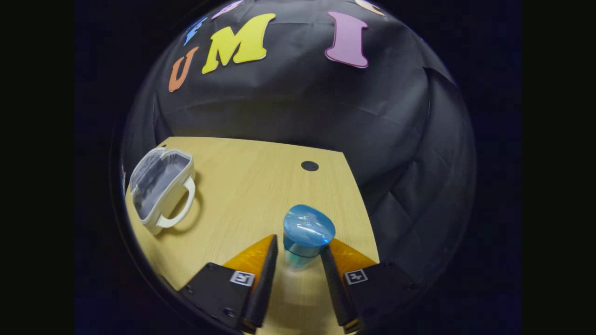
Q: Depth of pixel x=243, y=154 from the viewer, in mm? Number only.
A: 523
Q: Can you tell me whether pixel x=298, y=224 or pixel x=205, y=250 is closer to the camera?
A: pixel x=298, y=224
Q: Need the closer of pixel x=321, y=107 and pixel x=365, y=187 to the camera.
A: pixel x=321, y=107
